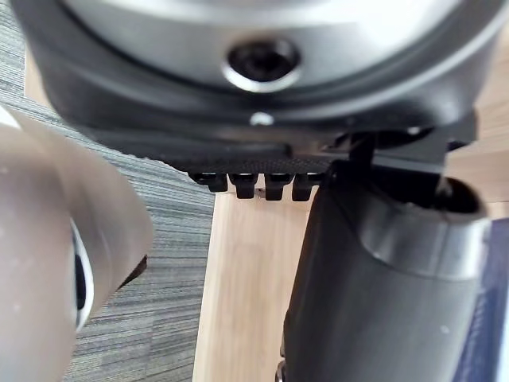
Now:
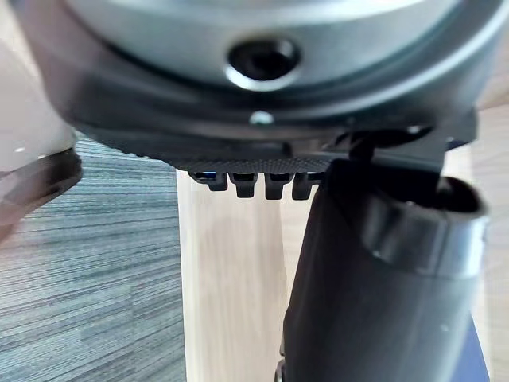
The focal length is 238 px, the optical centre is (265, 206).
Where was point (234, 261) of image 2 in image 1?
[252, 310]
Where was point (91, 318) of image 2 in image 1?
[114, 345]
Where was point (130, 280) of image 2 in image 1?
[154, 314]
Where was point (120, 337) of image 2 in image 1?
[134, 369]
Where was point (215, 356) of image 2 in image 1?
out of view
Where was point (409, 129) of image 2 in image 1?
on the gripper
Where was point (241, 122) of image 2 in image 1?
on the gripper
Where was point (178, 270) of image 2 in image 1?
[198, 311]
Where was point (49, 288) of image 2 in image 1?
hidden
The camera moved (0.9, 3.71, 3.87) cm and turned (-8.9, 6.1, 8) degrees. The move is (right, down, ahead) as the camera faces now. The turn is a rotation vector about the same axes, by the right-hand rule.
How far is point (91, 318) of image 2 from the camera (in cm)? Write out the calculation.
Same point in image 1: (114, 345)
Lens distortion: small
With the camera's turn undone = (114, 345) rotated by (8.9, -6.1, -8) degrees = (109, 327)
Parallax in x = 109 − 91 = 18 px
Pixels from centre = 109 − 265 = -156 px
Depth = (focal length × move right − pixels from centre × move ahead) / parallax = (238 × 0.9 − (-156) × 3.87) / 18 = (214.2 − (-603.72)) / 18 = 817.92 / 18 = 45.4 cm
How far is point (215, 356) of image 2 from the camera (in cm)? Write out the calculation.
Same point in image 1: out of view, so can't triangulate
Depth by eye ≈ 58.8 cm
